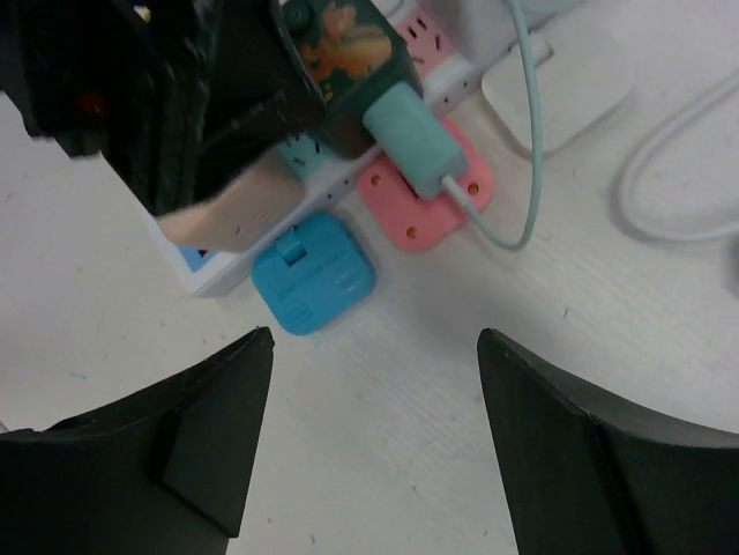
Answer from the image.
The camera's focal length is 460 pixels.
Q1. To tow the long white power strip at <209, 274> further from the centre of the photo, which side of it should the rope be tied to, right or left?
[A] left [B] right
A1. A

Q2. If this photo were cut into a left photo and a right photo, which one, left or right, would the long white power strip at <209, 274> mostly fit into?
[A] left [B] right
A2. A

